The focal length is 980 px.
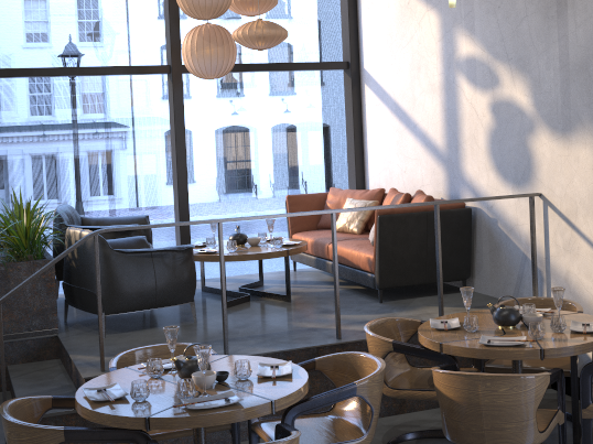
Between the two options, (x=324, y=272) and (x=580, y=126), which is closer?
(x=580, y=126)

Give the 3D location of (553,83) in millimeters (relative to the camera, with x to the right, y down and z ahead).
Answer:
(1780, -958, 6640)

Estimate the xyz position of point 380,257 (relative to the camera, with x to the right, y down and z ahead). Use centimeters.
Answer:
(65, 27, 756)

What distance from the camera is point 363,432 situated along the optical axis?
4.89 metres

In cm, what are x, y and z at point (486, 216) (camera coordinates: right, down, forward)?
(150, -4, 766)

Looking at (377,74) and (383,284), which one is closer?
(383,284)

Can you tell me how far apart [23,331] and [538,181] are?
12.5ft

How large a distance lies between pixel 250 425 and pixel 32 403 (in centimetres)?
110

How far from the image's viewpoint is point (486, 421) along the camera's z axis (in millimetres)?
4646

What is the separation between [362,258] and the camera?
7.85m

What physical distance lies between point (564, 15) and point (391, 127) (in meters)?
2.91

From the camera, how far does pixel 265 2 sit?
8.24 metres

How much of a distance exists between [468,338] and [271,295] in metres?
2.98

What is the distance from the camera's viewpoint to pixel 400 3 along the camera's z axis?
8.77 metres

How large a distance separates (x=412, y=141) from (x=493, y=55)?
1.59 m

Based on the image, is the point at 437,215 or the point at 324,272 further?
the point at 324,272

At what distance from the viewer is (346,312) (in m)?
7.38

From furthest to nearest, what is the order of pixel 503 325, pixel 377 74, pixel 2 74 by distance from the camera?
pixel 377 74, pixel 2 74, pixel 503 325

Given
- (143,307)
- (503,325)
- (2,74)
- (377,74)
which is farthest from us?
(377,74)

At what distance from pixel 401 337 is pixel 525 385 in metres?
1.55

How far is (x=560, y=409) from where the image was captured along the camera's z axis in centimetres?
503

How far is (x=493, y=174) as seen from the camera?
7510 mm

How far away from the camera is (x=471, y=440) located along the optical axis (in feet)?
15.5
